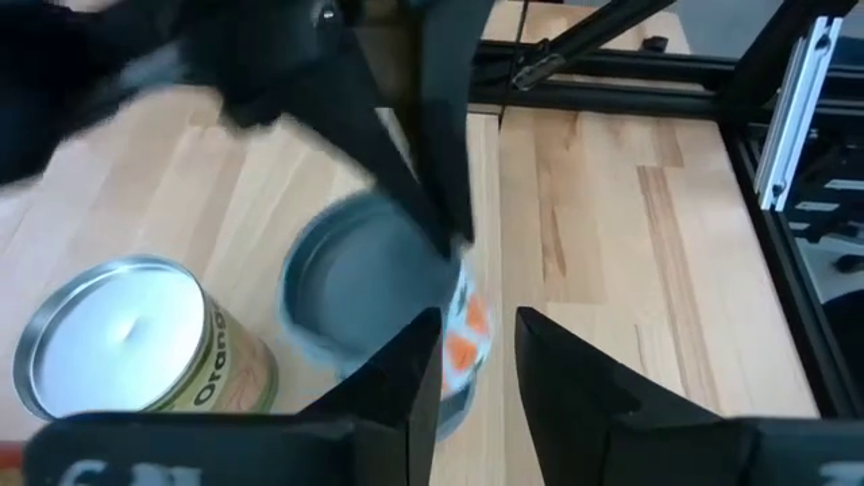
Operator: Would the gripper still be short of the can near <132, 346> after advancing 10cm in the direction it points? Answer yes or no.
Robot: No.
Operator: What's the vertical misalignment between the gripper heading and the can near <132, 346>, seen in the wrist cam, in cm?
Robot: 3.9 down
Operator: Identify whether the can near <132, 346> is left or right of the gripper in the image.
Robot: left
